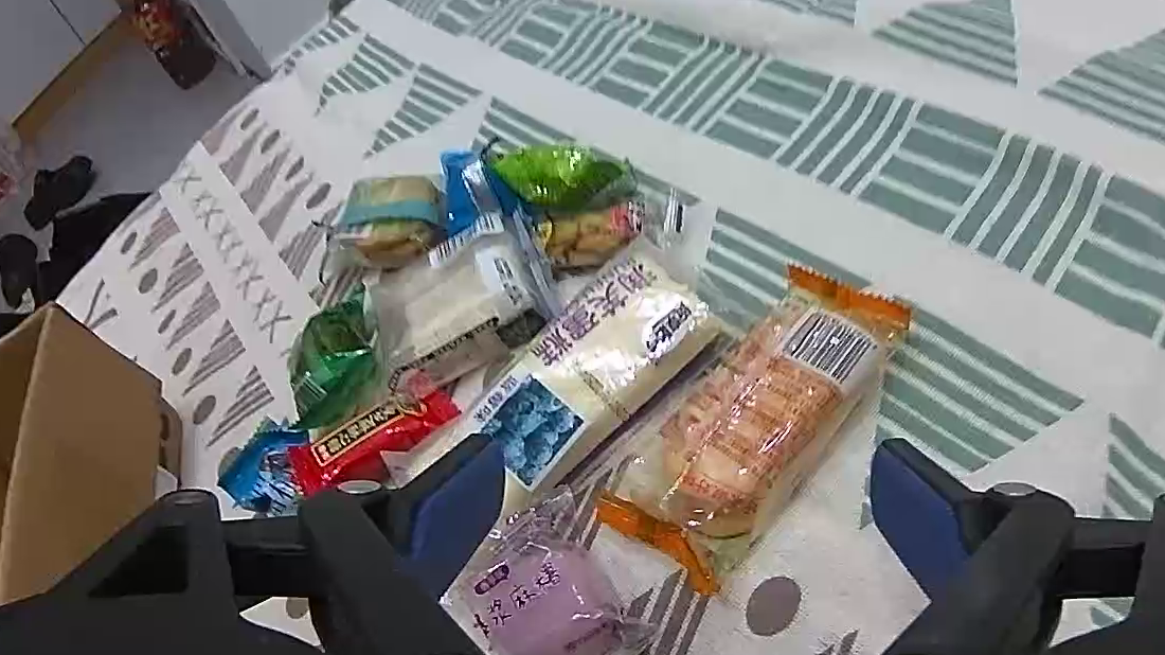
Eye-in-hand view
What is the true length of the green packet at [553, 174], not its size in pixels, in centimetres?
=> 6 centimetres
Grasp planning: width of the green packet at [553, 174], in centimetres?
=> 3 centimetres
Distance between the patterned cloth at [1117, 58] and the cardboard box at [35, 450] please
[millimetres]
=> 472 millimetres
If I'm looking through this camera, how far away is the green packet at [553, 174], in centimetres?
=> 32 centimetres
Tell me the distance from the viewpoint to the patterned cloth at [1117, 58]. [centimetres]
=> 29 centimetres
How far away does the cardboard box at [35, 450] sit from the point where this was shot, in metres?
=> 0.23 metres
